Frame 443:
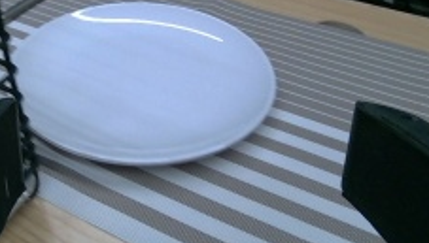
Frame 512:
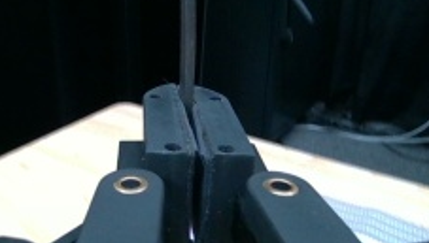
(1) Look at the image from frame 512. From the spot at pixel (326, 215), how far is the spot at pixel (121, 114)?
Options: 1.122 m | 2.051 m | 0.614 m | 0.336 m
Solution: 0.614 m
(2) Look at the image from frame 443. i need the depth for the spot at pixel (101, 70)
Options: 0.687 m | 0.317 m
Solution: 0.317 m
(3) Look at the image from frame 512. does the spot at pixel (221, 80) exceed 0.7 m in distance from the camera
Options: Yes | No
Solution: Yes
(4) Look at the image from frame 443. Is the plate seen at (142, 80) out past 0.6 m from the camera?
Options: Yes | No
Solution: No
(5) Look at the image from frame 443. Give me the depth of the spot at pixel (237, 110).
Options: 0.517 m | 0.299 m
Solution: 0.299 m
